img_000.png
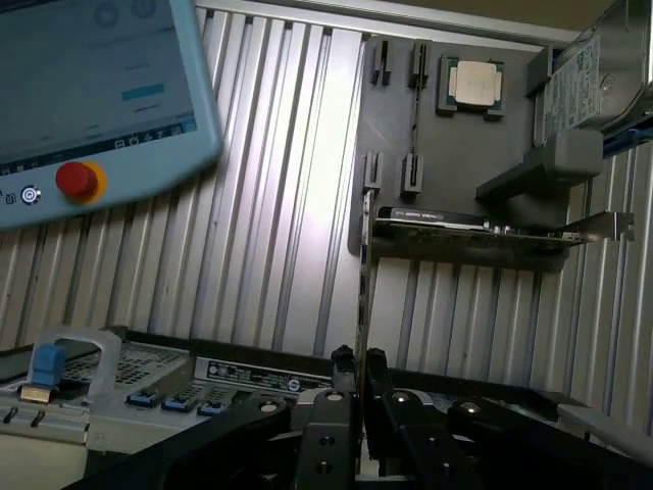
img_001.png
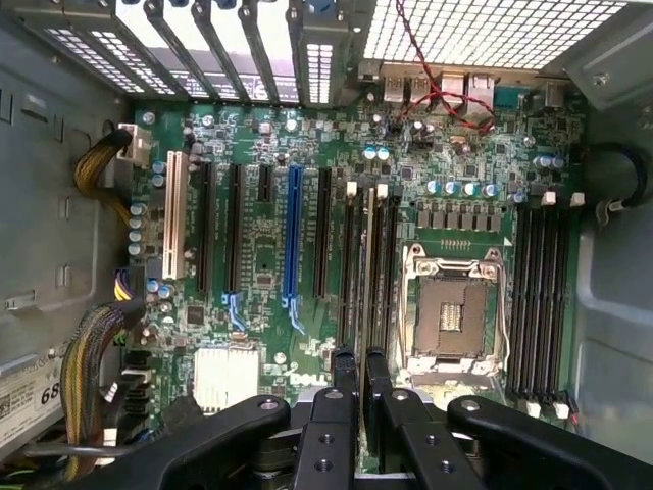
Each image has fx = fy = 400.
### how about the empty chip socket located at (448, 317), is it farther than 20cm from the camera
yes

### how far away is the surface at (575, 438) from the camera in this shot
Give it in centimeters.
8.7

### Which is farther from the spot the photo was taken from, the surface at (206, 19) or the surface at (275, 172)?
surface at (275, 172)

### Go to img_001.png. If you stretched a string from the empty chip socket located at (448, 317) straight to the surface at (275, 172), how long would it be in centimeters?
16.2

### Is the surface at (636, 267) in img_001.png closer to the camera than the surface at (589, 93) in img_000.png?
yes

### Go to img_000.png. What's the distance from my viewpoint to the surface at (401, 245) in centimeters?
36.8

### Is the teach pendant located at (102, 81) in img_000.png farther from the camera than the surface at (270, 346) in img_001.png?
yes

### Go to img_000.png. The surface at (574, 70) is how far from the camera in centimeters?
31.8

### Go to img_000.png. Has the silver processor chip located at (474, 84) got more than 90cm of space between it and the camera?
no

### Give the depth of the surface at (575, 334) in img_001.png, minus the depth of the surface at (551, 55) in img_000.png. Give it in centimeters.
-6.6

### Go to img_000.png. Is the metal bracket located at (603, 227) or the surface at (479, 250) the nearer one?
metal bracket located at (603, 227)

